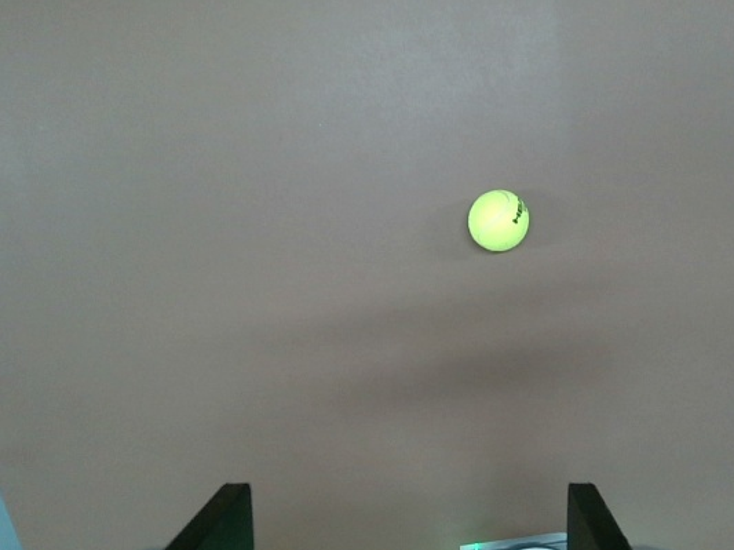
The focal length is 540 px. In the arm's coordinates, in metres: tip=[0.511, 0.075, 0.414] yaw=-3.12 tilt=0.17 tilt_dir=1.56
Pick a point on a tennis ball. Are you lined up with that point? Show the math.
Tennis ball: pixel (488, 225)
Where the gripper would land: (437, 245)
Error right in the image ≈ 0.055 m
Error up in the image ≈ 0.023 m
Image right, in the arm's axes = (cos(yaw), sin(yaw)) = (cos(-3.12), sin(-3.12)) = (-1.000, -0.022)
Image up, in the arm's axes = (-sin(yaw), cos(yaw)) = (0.022, -1.000)
Move = error right × image right + error up × image up = 0.055 × (-1.000, -0.022) + 0.023 × (0.022, -1.000) = (-0.054, -0.024) m
New position = tip + move = (0.511, 0.075) + (-0.054, -0.024) = (0.457, 0.051) m
Length of the move = √((-0.054)² + (-0.024)²) = 0.059 m
Lined up (within 0.02 m)? 0.059 ≥ 0.02, so no
